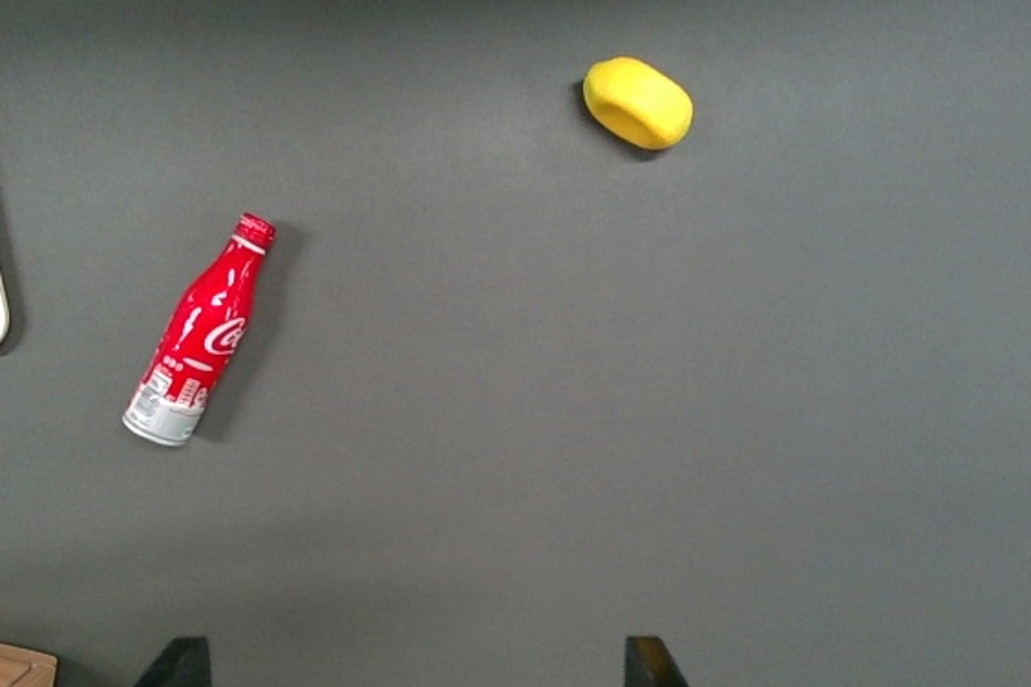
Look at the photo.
required jaw opening for the bottle (cm)	5.1
the bottle maximum length (cm)	19.0
distance camera to the bottle (cm)	53.2
